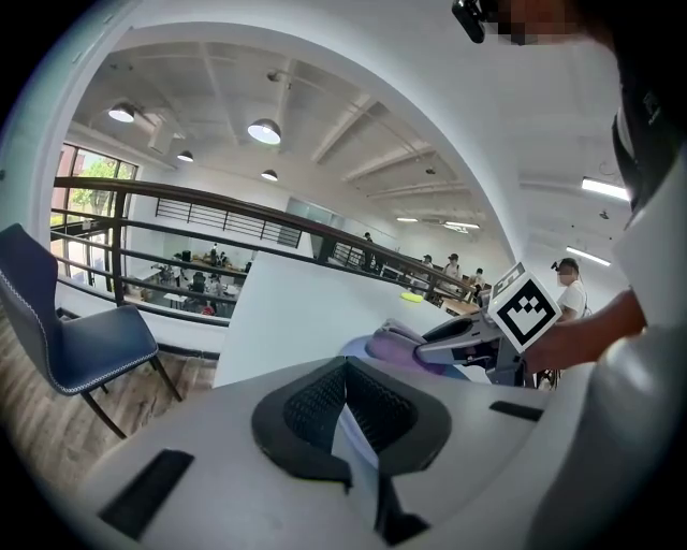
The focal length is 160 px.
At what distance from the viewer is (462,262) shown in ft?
16.459

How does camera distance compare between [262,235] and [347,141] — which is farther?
[262,235]

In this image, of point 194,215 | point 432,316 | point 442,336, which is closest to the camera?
point 442,336

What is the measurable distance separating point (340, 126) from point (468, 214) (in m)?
4.500

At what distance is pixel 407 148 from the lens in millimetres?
3090

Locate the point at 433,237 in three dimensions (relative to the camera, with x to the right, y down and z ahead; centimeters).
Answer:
(365.2, -155.0, 593.0)

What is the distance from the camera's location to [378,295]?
2.313 ft

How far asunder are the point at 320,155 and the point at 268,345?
6282 mm

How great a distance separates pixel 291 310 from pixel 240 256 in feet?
24.103

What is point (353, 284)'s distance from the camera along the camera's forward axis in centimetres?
75.8

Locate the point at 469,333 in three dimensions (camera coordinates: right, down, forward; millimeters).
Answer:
(167, 75, 175)

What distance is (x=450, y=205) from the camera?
4.498 metres

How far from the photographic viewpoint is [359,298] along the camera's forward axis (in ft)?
1.909

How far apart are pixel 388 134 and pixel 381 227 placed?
13.722 feet

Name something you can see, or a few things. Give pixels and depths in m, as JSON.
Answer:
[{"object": "plate", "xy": [359, 345], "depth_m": 0.249}, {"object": "cloth", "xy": [398, 350], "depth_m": 0.230}]

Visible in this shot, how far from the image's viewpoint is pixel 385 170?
4.438 meters

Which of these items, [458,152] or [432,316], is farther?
[458,152]

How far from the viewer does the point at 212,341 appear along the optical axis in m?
0.827
